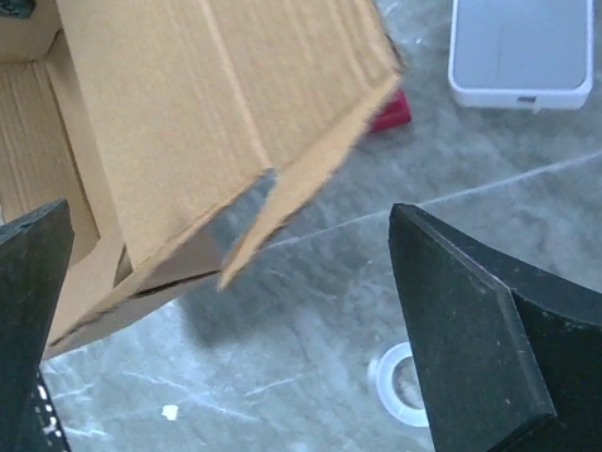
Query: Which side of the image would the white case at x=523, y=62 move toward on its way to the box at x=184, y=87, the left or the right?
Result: Left.
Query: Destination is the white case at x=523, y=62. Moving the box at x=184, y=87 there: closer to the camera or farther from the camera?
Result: Farther.
